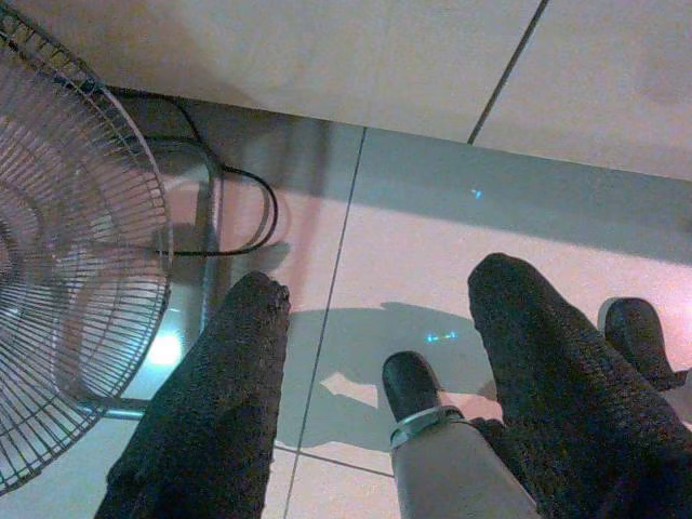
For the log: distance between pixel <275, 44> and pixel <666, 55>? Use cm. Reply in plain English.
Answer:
About 31.6 cm.
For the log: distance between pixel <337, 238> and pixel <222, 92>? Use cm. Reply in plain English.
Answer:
About 25.4 cm.
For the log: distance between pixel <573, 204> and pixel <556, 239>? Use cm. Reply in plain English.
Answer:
About 5.5 cm.
